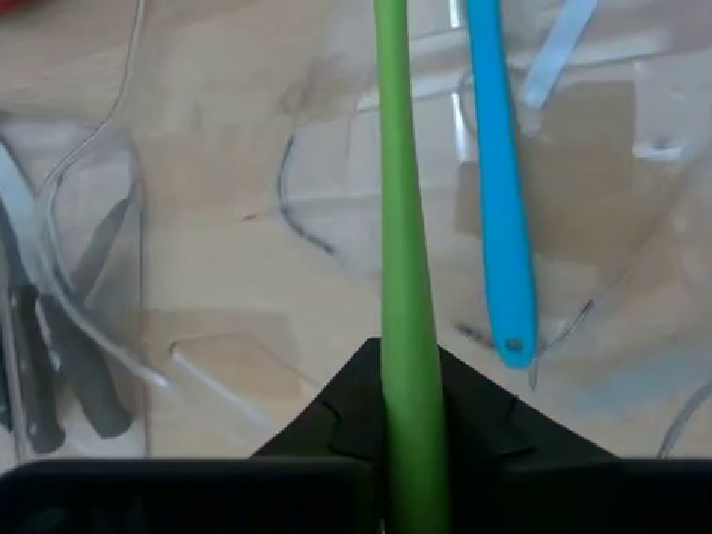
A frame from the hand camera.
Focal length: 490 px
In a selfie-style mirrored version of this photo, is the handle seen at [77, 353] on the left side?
no

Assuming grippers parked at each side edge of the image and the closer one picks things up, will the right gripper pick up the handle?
no

